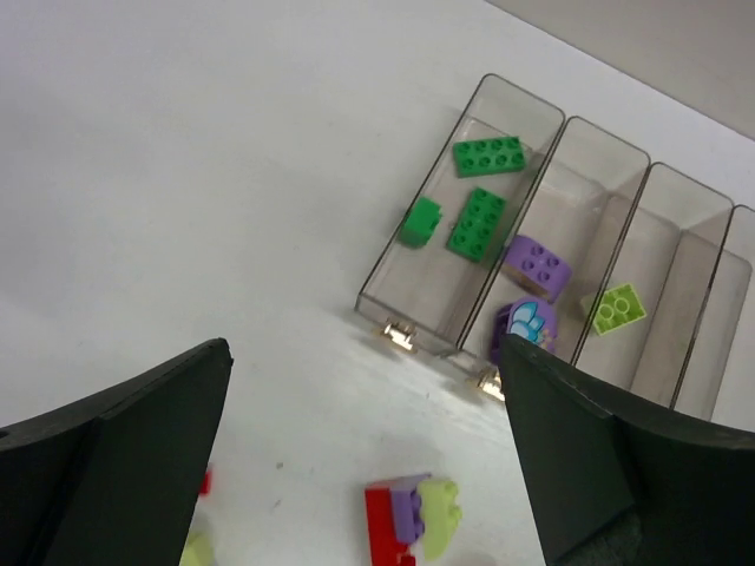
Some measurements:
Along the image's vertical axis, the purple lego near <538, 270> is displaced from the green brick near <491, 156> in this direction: down.
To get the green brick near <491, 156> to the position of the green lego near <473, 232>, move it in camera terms 2.0 cm to the left, 7.1 cm down and 1.7 cm back.
